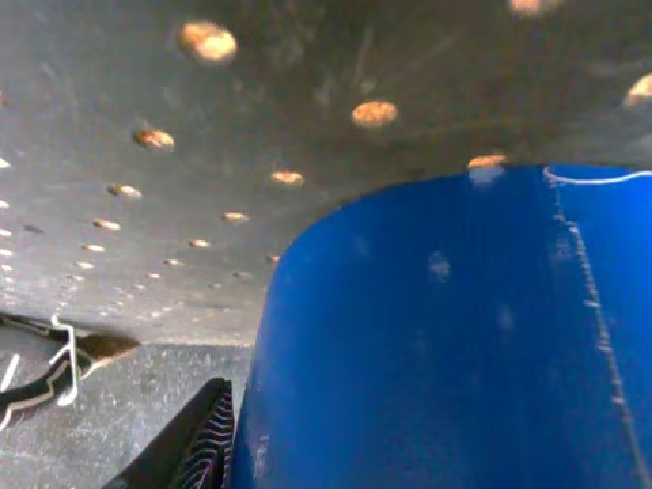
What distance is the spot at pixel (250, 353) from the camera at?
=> Approximately 12.3 in.
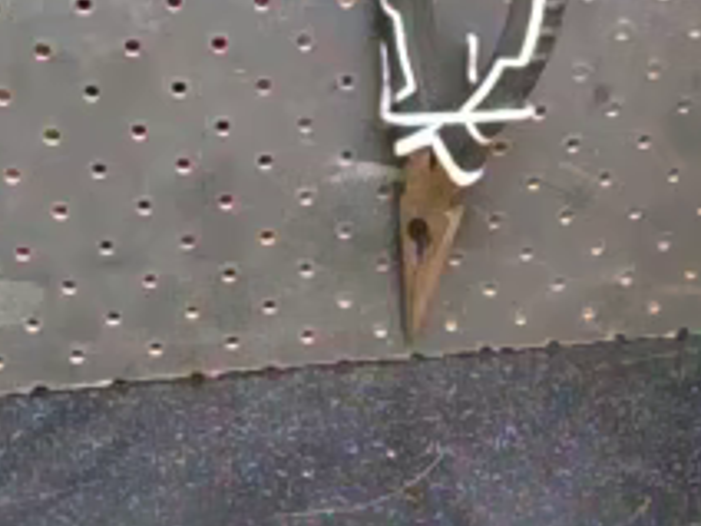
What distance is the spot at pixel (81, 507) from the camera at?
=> Approximately 12.6 in.
